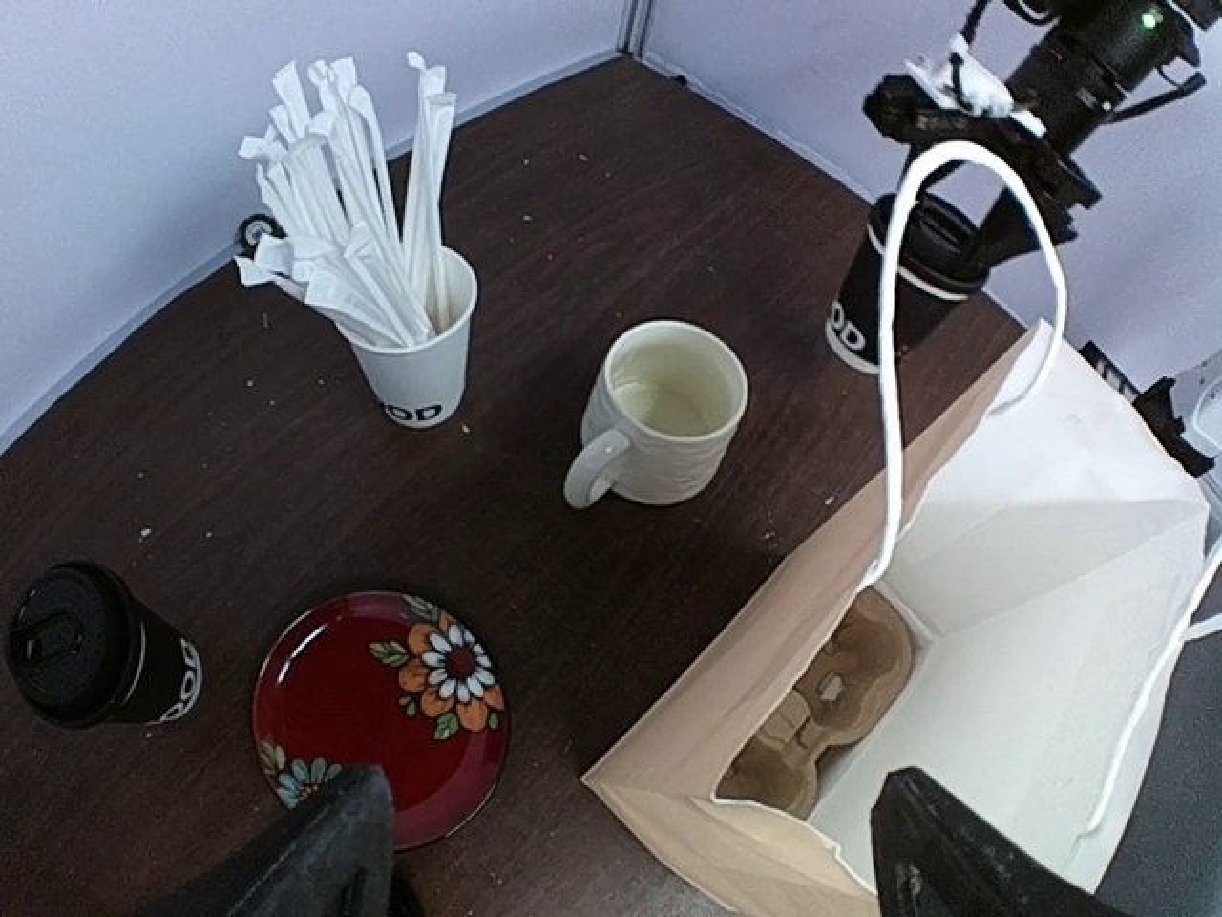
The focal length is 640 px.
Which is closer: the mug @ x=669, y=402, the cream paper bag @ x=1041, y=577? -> Comparing the mug @ x=669, y=402 and the cream paper bag @ x=1041, y=577, the smaller distance from the camera belongs to the cream paper bag.
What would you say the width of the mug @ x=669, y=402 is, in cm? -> Side to side, the width of the mug @ x=669, y=402 is about 8.9 centimeters.
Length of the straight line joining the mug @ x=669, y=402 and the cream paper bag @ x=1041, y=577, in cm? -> The cream paper bag @ x=1041, y=577 lies at a distance from the mug @ x=669, y=402 of about 27.8 centimeters.
